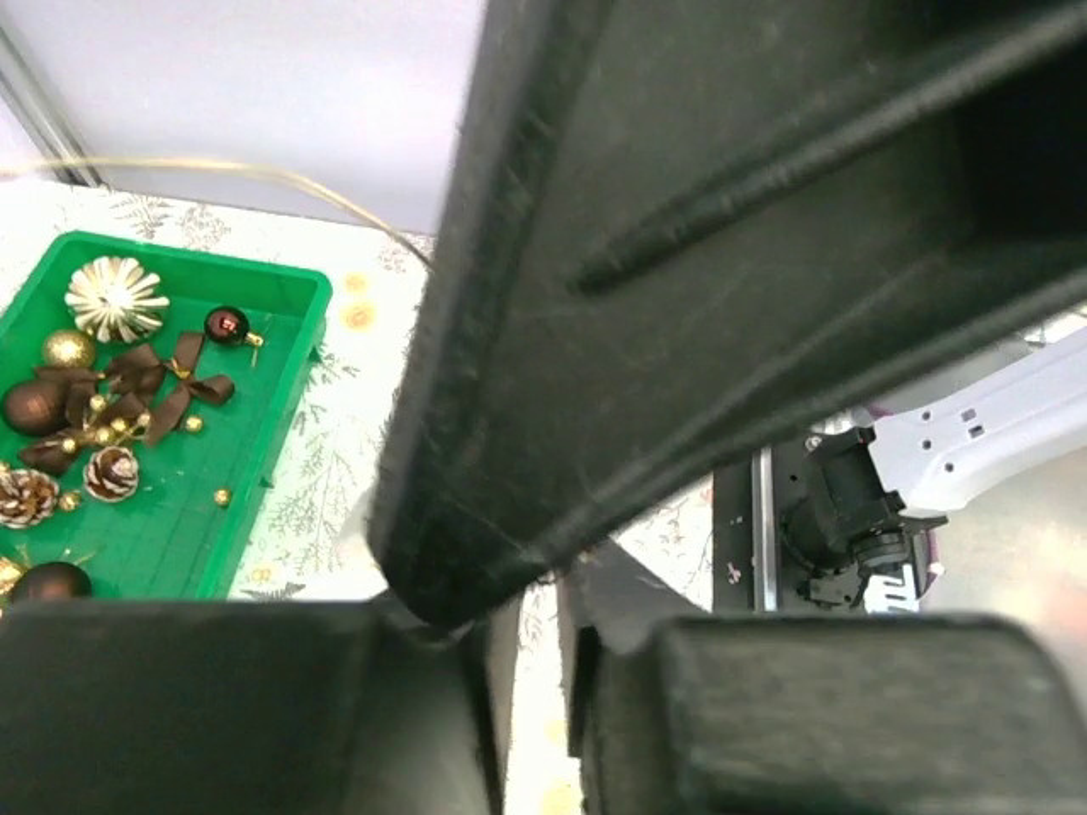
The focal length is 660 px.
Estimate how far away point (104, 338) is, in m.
0.560
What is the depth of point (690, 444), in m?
0.066
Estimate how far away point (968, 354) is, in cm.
6.2
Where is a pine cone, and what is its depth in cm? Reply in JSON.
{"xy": [111, 474], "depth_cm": 50.5}
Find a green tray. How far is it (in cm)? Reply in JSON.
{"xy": [163, 542], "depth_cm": 51.8}
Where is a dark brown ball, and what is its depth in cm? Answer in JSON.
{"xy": [31, 406], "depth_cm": 51.7}
